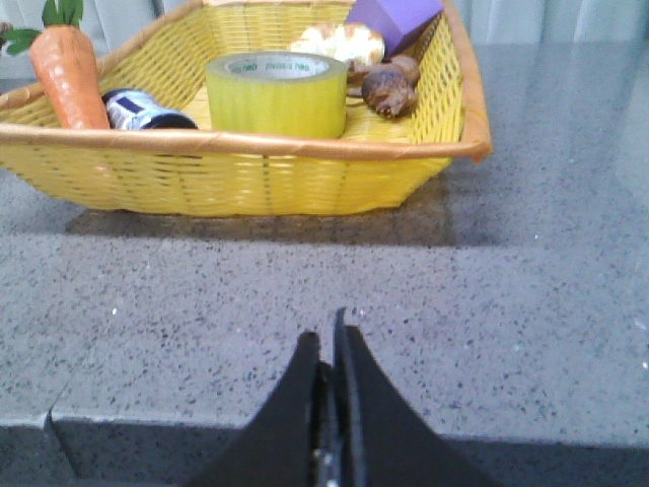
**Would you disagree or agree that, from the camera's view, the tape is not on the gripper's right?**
agree

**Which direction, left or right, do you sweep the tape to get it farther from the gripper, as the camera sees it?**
left

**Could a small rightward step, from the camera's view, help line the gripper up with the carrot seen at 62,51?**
no

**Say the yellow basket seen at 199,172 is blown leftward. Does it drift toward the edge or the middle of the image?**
the edge

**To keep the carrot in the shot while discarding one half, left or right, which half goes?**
right

